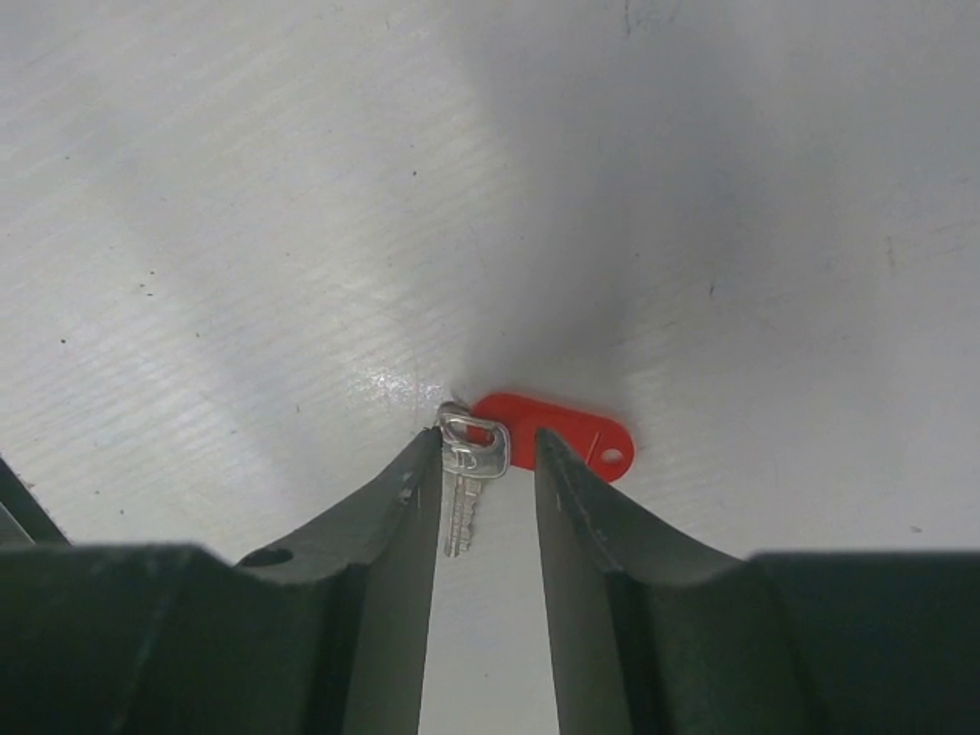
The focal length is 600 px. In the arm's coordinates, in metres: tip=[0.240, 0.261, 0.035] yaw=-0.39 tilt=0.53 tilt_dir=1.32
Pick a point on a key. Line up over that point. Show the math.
Key: pixel (470, 463)
Going straight down, the gripper lands at: (493, 411)
Offset right in the image ≈ -0.006 m
Offset up in the image ≈ -0.017 m
Image right, in the arm's axes = (cos(yaw), sin(yaw)) = (cos(-0.39), sin(-0.39)) = (0.925, -0.380)
Image up, in the arm's axes = (-sin(yaw), cos(yaw)) = (0.380, 0.925)
Move = offset right × image right + offset up × image up = -0.006 × (0.925, -0.380) + (-0.017) × (0.380, 0.925) = (-0.012, -0.013) m
New position = tip + move = (0.240, 0.261) + (-0.012, -0.013) = (0.228, 0.248) m
Distance to move = √((-0.012)² + (-0.013)²) = 0.018 m
Lined up to begin with (within 0.02 m)? 0.018 < 0.02, so yes
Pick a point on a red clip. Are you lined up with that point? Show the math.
Red clip: pixel (604, 443)
Going straight down, the gripper lands at: (493, 411)
Offset right in the image ≈ 0.032 m
Offset up in the image ≈ -0.009 m
Image right, in the arm's axes = (cos(yaw), sin(yaw)) = (cos(-0.39), sin(-0.39)) = (0.925, -0.380)
Image up, in the arm's axes = (-sin(yaw), cos(yaw)) = (0.380, 0.925)
Move = offset right × image right + offset up × image up = 0.032 × (0.925, -0.380) + (-0.009) × (0.380, 0.925) = (0.026, -0.020) m
New position = tip + move = (0.240, 0.261) + (0.026, -0.020) = (0.266, 0.241) m
Distance to move = √(0.026² + (-0.020)²) = 0.033 m
Lined up (within 0.02 m)? 0.033 ≥ 0.02, so no
